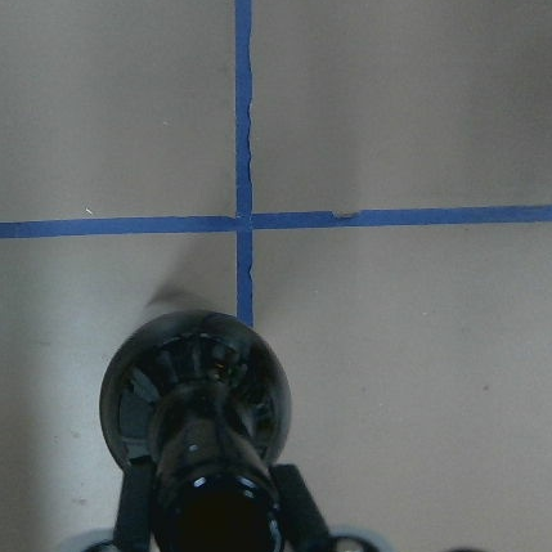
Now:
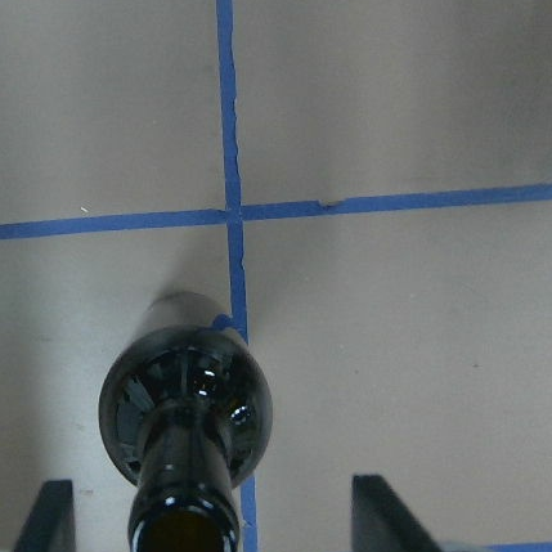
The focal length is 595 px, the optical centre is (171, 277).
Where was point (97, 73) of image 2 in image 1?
[107, 70]
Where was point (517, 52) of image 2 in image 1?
[545, 66]
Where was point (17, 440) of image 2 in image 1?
[10, 446]
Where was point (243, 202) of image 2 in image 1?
[254, 210]
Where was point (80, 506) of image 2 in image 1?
[72, 515]
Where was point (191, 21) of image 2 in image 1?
[207, 19]
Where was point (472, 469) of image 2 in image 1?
[477, 493]
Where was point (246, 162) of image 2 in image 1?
[259, 169]
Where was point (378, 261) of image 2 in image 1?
[391, 277]
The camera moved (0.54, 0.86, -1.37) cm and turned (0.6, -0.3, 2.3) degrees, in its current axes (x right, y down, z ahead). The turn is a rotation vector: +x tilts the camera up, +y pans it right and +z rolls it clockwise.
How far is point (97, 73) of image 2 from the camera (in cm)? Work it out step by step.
In image 1: (107, 70)
Lens distortion: small
Without the rotation = (107, 70) rotated by (-0.6, 0.3, -2.3) degrees = (102, 80)
Parallax in y = 80 - 73 = 7 px, too small to triangulate
Depth ≈ 37.9 cm
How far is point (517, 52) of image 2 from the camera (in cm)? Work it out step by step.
In image 1: (545, 66)
Lens distortion: small
Without the rotation = (545, 66) rotated by (-0.6, 0.3, -2.3) degrees = (539, 57)
Parallax in x = 539 - 517 = 22 px
Pixels from centre = 539 - 171 = 368 px
Depth = (focal length · move right - pixels from centre · move ahead) / parallax = (595 · 0.54 - 368 · (-1.37)) / 22 = (321.3 - (-504.16)) / 22 = 825.46 / 22 = 37.5 cm
